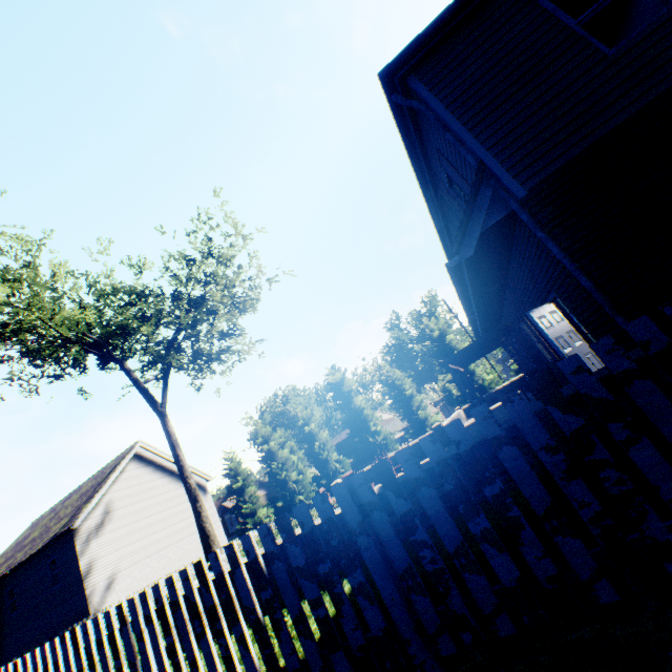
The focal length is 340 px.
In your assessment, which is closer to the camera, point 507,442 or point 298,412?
point 507,442

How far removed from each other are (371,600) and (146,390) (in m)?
19.4

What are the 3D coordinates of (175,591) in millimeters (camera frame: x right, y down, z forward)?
(-1504, 2402, 3156)

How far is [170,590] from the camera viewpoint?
318 centimetres

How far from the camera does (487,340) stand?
52.6ft

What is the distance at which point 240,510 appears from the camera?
36500 millimetres

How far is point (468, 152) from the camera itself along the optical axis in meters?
5.66

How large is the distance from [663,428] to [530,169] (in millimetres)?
4671

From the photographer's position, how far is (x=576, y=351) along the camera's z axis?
22.3ft

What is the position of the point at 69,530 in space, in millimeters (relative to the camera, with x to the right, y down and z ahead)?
(-15237, 11150, 19234)

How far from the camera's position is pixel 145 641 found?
3.24m

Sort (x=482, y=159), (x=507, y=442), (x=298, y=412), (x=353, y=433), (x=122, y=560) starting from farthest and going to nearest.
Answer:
(x=298, y=412) → (x=353, y=433) → (x=122, y=560) → (x=482, y=159) → (x=507, y=442)

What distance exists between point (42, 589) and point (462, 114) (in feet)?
102

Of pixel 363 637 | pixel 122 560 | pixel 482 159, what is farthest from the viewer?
pixel 122 560

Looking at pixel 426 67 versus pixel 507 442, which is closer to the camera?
pixel 507 442

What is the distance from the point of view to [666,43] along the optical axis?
465cm

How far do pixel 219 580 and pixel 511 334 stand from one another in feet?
51.9

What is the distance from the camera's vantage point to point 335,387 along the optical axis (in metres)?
34.2

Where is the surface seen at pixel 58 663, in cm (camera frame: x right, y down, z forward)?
(-307, 361, 371)

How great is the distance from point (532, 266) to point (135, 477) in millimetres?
27953

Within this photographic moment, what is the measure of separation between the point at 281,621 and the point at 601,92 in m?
7.58

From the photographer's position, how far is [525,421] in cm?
216

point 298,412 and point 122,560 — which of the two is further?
point 298,412
